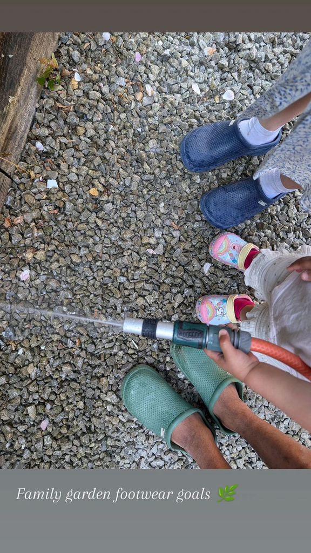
the green rubber shoe at x=156, y=402 camera distance:
1.21 m
camera range to the blue rubber shoe at x=218, y=146:
1.24 m
Euclidean the point at x=19, y=326–the green rubber shoe at x=156, y=402:
0.38 m
the white ankle sock at x=256, y=132 depth (from camera):
1.19 m
Distance (the blue rubber shoe at x=218, y=146, the white ankle sock at x=256, y=132):
0.10 m
the point at x=208, y=249 depth:
1.32 m
camera-to-point at x=79, y=207 distance:
1.27 m
